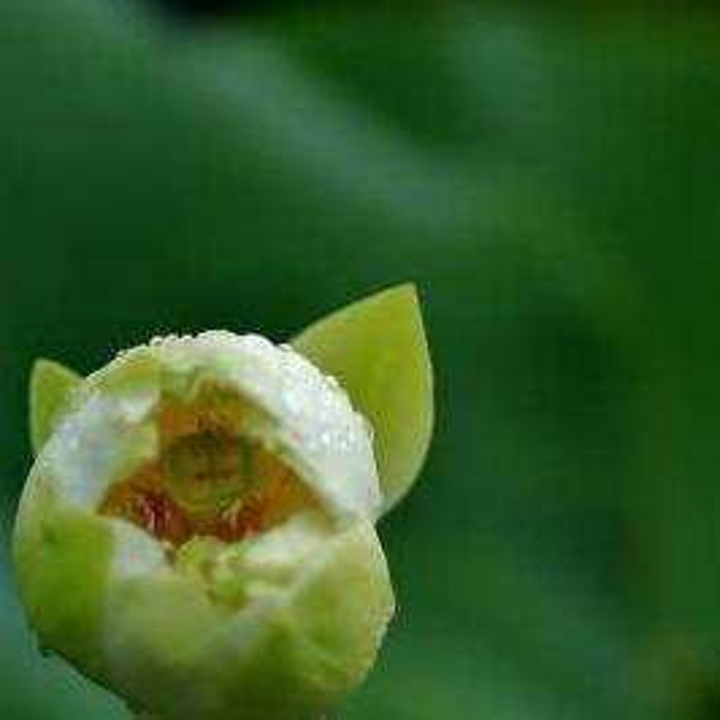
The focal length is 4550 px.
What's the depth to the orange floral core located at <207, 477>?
Close to 86.0cm.
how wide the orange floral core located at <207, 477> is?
That'd be about 3.6cm.
